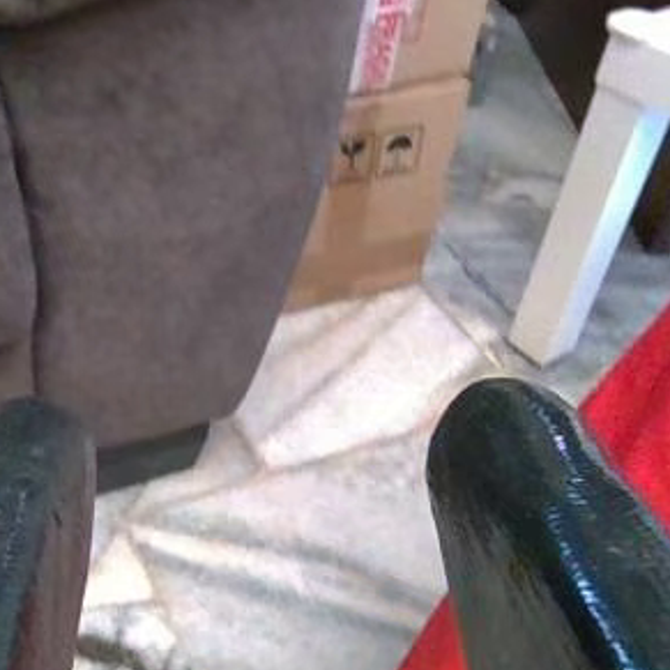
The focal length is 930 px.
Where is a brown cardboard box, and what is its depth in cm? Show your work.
Pixel: (383, 201)
Endpoints: (352, 295), (416, 86)
Size in pixels = √((416 − 352)² + (295 − 86)²) = 219 px
True size ≈ 23.3 cm
Depth = focal length × true size ÷ size in pixels = 930 × 23.3 ÷ 219 = 98.9 cm
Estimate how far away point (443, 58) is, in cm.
88.2
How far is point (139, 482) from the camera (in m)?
0.836
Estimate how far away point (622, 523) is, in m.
0.071
